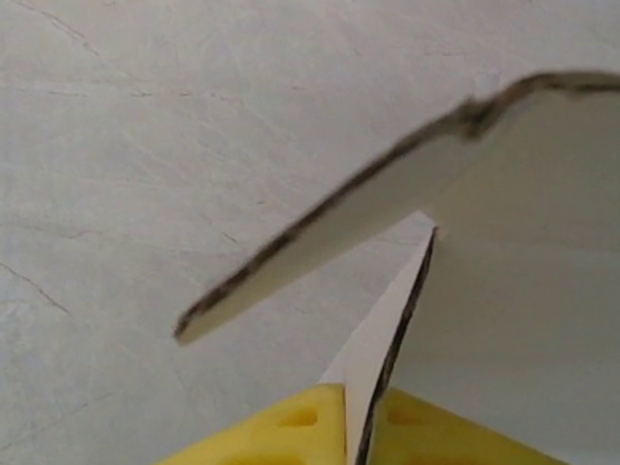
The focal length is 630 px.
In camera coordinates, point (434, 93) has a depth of 26.6 cm.
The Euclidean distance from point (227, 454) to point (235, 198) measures 15.3 cm.
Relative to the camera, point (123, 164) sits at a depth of 21.9 cm.
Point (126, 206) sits 21.2 cm from the camera.
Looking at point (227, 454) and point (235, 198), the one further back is point (235, 198).
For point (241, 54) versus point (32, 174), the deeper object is point (241, 54).
